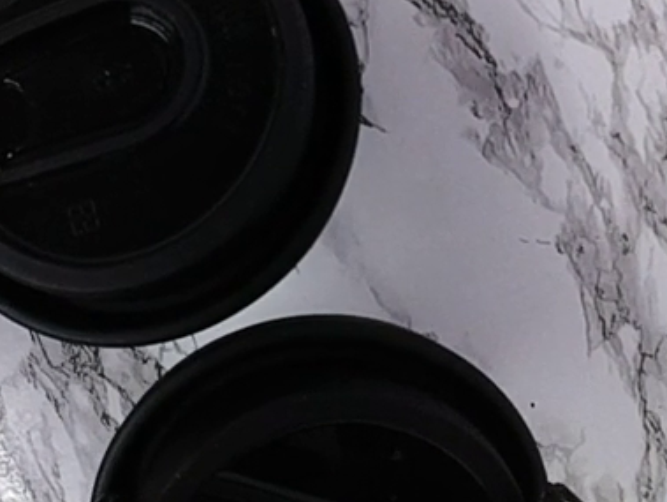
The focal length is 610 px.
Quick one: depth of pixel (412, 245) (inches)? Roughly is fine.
9in

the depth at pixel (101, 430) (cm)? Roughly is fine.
21cm

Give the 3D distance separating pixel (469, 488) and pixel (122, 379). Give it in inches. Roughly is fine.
6in

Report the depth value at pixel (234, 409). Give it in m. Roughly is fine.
0.09m

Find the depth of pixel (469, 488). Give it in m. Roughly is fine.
0.09m

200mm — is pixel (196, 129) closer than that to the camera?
yes

